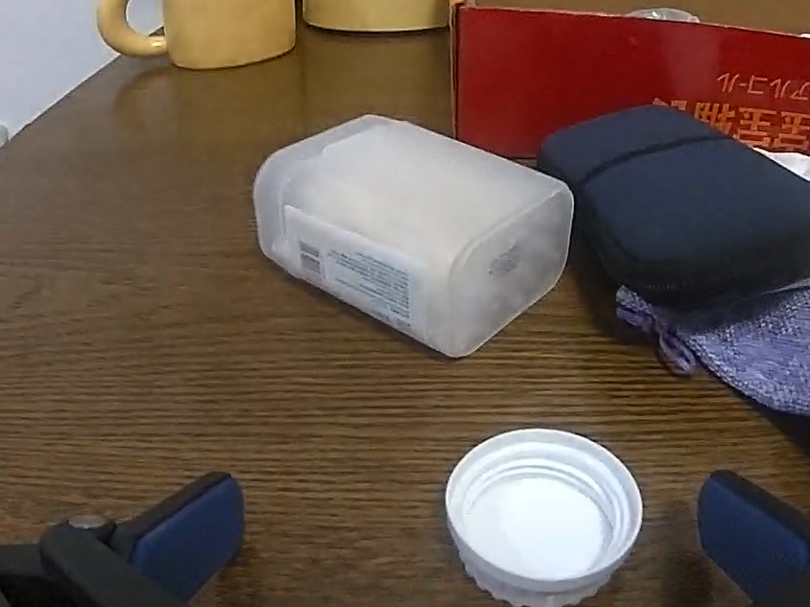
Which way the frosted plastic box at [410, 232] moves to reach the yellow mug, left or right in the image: left.
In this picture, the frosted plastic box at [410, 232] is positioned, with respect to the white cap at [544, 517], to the left.
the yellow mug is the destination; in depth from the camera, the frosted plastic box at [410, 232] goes farther
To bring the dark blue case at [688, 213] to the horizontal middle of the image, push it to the left.
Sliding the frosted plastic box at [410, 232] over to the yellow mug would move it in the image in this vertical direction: up.
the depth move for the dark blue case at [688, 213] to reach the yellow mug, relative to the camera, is farther
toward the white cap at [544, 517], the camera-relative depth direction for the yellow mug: closer
